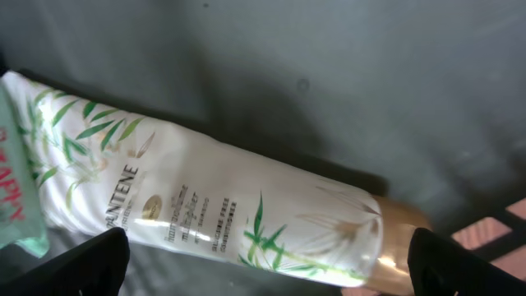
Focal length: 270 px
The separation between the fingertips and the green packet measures 10.8 centimetres.
